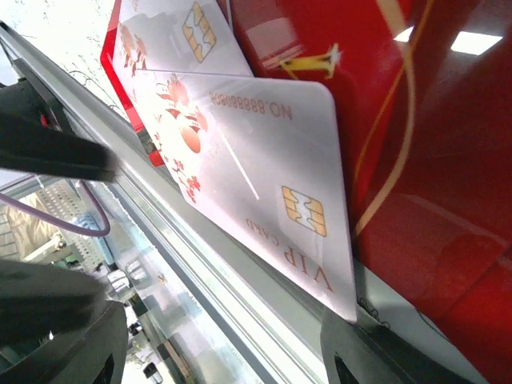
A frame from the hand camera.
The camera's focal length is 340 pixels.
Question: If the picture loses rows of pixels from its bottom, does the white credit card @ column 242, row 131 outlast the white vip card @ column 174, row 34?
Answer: No.

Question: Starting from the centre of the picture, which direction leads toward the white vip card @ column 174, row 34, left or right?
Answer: Left.

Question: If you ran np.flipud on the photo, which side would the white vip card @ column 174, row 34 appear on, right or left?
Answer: Left.

